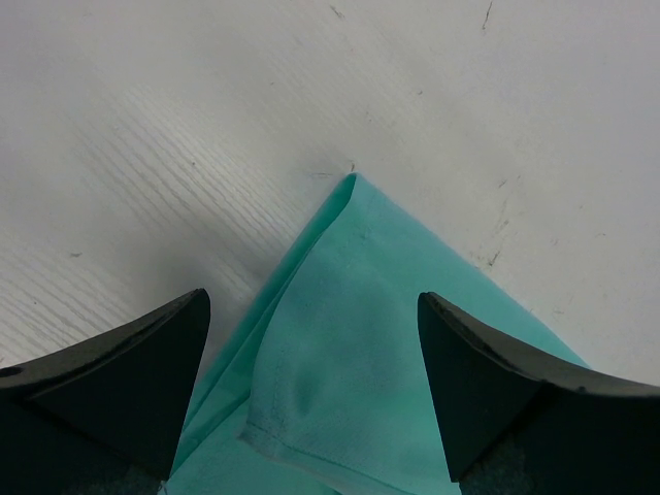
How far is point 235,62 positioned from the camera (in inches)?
7.00

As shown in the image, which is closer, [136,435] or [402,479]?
[136,435]

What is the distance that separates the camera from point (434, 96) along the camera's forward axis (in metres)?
0.209

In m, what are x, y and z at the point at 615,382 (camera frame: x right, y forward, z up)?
(0.050, 0.070, -0.023)

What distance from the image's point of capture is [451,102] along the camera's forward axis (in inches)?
8.36

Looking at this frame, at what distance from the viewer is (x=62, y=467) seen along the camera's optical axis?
6.9 centimetres

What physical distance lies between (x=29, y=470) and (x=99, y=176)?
5.01 inches

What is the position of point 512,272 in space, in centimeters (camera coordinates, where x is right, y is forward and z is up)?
(10.4, 22.9, -1.2)

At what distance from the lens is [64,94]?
158mm

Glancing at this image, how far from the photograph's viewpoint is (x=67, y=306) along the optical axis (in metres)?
0.161

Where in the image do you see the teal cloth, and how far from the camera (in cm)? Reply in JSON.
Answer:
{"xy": [340, 309], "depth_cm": 19.3}

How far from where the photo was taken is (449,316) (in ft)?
0.376

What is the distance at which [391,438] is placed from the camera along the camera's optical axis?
204 mm

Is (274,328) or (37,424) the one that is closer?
(37,424)

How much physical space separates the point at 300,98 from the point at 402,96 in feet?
0.175

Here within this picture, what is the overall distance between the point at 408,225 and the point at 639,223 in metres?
0.170

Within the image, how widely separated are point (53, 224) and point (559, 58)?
10.82 inches

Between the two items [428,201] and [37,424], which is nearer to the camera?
[37,424]
